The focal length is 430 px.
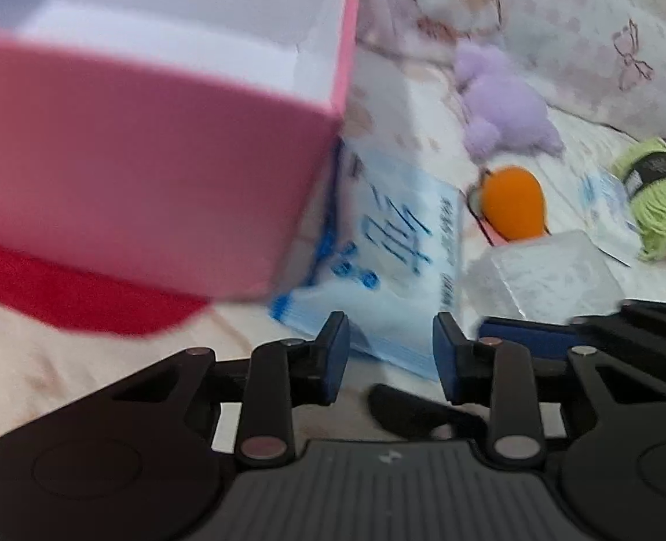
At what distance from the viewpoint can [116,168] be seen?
11.6 cm

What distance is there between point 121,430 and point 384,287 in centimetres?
15.6

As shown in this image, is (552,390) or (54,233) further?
(54,233)

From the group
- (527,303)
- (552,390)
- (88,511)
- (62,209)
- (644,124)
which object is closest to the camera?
(88,511)

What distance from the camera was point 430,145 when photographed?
28.2 centimetres

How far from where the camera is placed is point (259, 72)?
263 mm

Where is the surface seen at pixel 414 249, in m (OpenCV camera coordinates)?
(0.043, -0.011, 0.225)

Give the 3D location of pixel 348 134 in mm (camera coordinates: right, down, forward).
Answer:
(9, -87, 265)

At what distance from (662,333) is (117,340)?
8.66 inches

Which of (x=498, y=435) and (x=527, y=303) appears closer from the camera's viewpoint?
(x=498, y=435)

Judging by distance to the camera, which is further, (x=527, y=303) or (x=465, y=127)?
(x=465, y=127)

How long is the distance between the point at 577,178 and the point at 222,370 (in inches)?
13.41

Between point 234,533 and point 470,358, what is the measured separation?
0.244 ft

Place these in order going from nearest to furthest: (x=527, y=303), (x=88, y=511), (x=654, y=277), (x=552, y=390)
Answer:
(x=88, y=511), (x=552, y=390), (x=527, y=303), (x=654, y=277)

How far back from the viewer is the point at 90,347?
0.151 meters

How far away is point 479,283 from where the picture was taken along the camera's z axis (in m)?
0.220

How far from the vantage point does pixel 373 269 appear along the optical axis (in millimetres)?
210

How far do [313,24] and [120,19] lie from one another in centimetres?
14.4

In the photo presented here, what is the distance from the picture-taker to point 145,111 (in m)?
0.099

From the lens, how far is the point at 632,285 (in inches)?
10.69

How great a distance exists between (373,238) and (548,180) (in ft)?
0.590

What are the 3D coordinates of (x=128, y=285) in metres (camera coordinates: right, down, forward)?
(-0.088, 0.009, 0.170)

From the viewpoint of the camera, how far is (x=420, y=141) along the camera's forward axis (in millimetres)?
281
